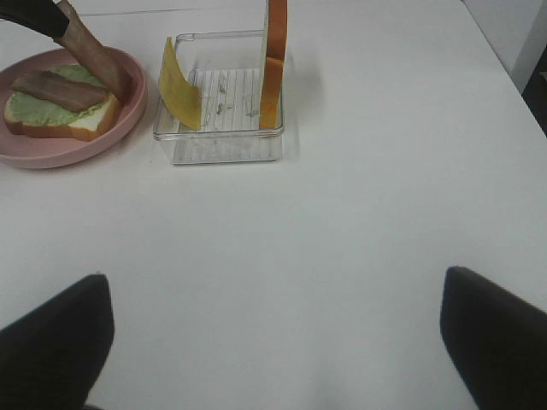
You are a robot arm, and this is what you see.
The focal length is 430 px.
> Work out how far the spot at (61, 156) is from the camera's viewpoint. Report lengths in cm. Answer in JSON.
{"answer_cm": 44.8}
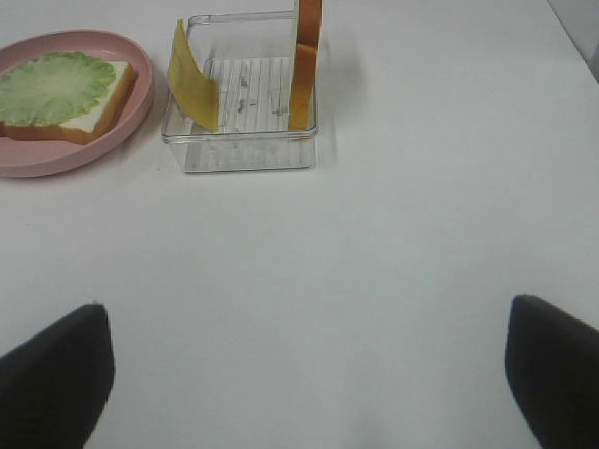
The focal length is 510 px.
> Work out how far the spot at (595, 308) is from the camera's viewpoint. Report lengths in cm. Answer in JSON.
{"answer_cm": 35.8}
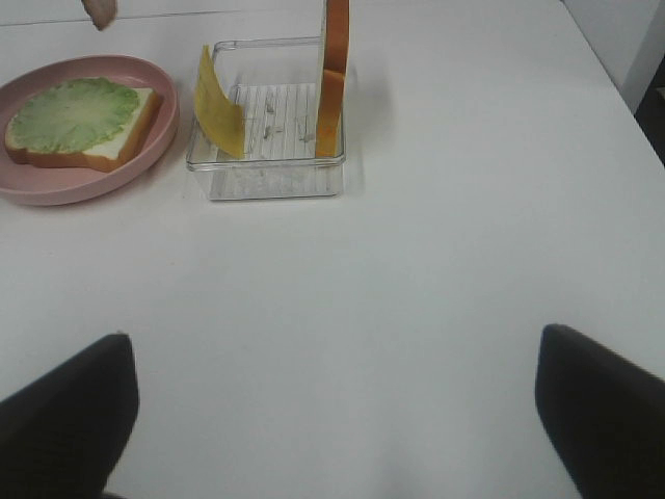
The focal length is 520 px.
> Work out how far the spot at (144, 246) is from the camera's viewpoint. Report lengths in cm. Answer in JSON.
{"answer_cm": 43.6}
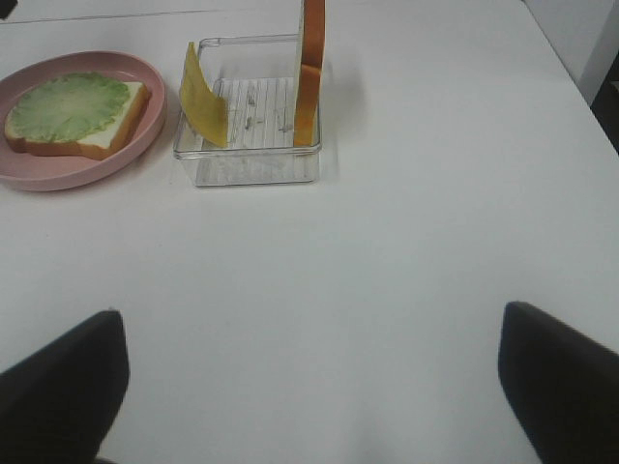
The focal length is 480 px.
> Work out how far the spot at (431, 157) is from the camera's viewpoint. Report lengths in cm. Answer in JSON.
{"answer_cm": 47.1}
